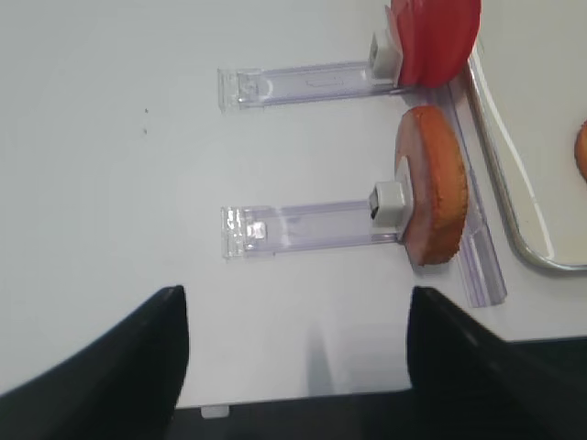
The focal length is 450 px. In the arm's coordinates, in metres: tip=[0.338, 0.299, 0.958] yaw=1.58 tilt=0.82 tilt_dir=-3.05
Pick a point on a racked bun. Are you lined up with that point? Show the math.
Racked bun: at (434, 197)
Going straight down, the gripper lands at: (320, 366)
Error right in the image ≈ 0.065 m
Error up in the image ≈ 0.074 m
Image right, in the arm's axes = (cos(yaw), sin(yaw)) = (cos(1.58), sin(1.58)) = (-0.009, 1.000)
Image up, in the arm's axes = (-sin(yaw), cos(yaw)) = (-1.000, -0.009)
Move = error right × image right + error up × image up = 0.065 × (-0.009, 1.000) + 0.074 × (-1.000, -0.009) = (-0.075, 0.064) m
Goal = tip + move = (0.338, 0.299) + (-0.075, 0.064) = (0.263, 0.363) m
Distance to move = √((-0.075)² + 0.064²) = 0.099 m
Lined up (within 0.02 m)? 0.099 ≥ 0.02, so no
